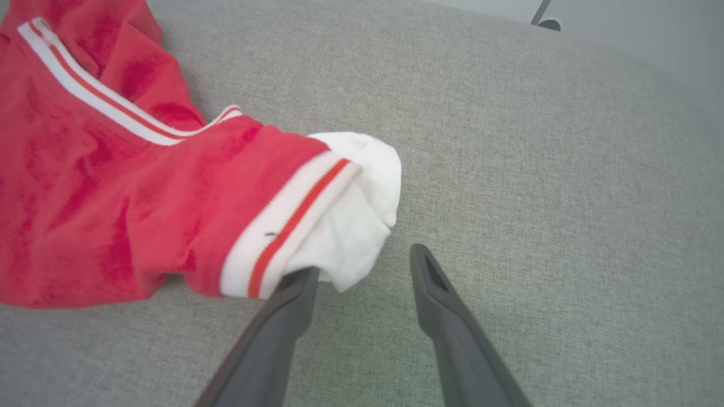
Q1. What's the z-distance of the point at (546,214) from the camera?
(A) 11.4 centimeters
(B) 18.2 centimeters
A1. B

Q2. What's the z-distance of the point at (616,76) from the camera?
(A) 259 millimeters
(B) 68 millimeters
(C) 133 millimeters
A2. A

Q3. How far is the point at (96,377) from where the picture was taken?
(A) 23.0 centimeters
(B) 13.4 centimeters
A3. B

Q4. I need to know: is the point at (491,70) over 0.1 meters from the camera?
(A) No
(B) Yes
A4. B

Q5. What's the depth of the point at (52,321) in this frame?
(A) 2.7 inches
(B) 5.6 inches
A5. B

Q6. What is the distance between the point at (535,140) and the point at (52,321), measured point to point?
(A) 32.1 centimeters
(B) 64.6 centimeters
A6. A

